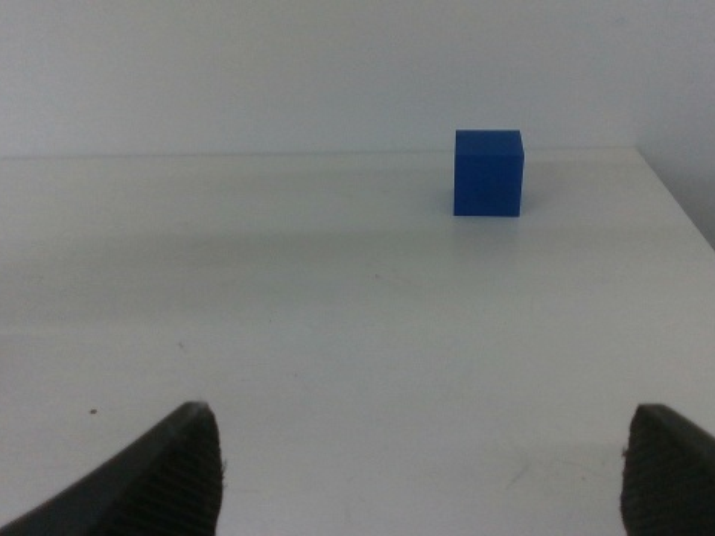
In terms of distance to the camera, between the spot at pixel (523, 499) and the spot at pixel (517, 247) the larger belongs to the spot at pixel (517, 247).
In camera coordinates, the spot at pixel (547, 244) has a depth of 47 centimetres.
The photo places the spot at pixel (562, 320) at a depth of 39 centimetres.
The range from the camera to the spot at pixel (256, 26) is 59 centimetres.
